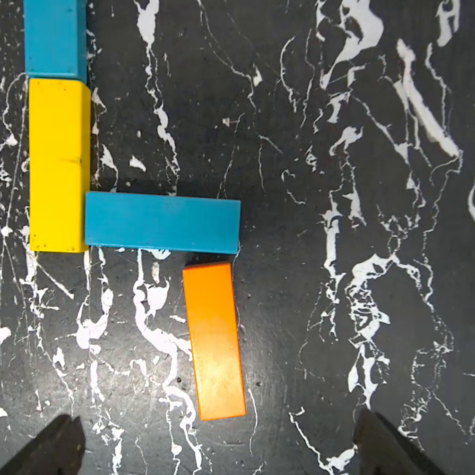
> Check which is nearer my gripper tips — the teal body bar located at 163,224 or the yellow neck bar located at 59,165.
The teal body bar
> How far should the hand move laterally to line up with the orange bar located at 215,342 (centimetres)?
0.4 cm to the left
> The orange bar located at 215,342 is how far from the camera (centimetres)?
Approximately 19.2 cm
